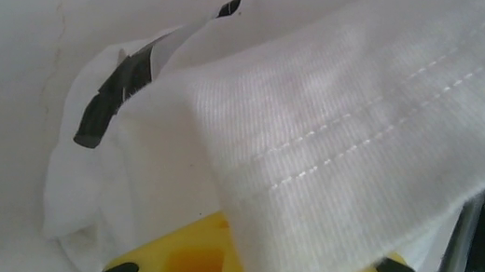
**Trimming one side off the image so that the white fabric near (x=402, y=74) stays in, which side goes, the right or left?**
left

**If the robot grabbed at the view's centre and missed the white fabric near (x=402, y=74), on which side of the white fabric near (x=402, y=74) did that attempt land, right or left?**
left

